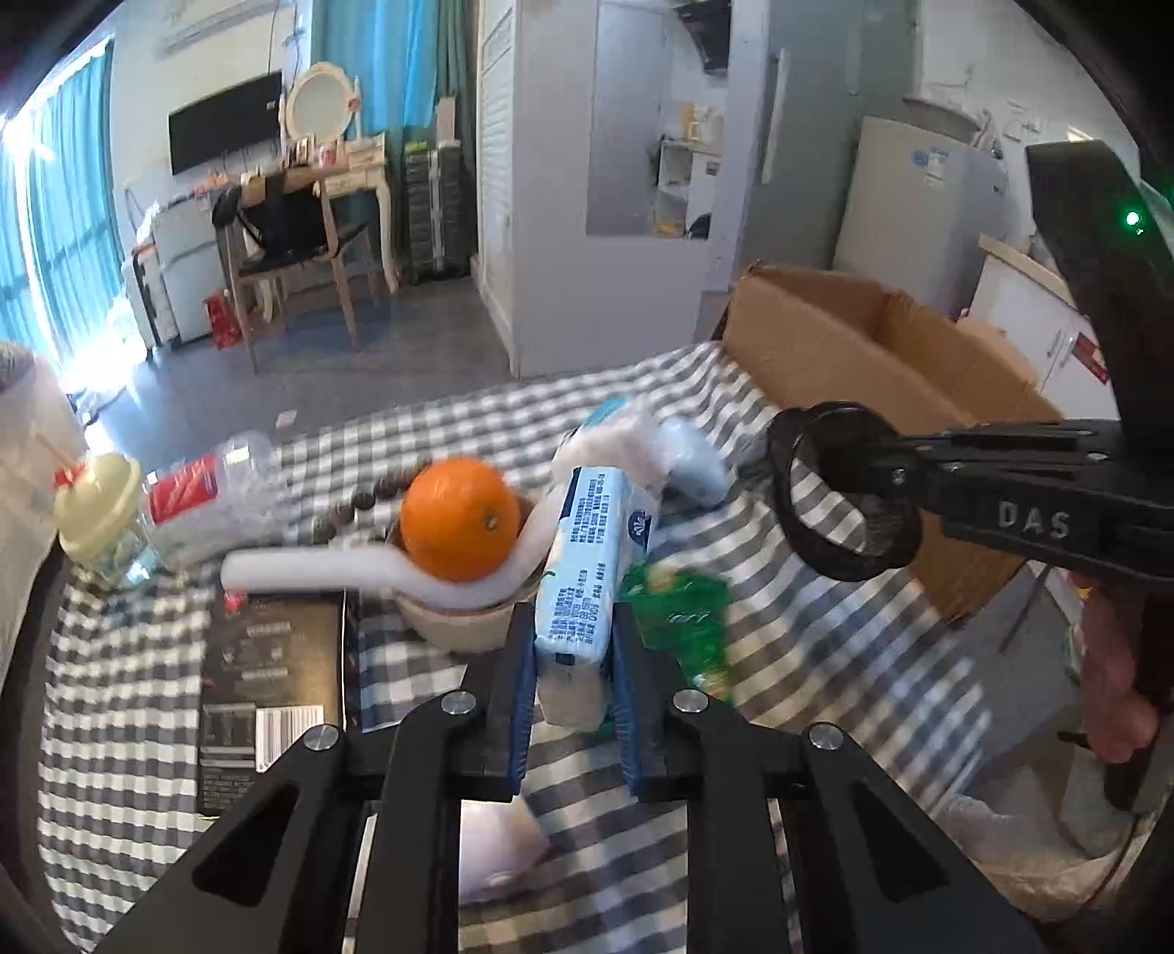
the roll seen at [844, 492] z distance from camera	14.0cm
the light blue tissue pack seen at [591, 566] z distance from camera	12.1cm
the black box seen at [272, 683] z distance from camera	14.3cm
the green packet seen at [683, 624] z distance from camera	17.7cm
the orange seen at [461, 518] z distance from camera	18.1cm
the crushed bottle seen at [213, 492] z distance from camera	18.2cm
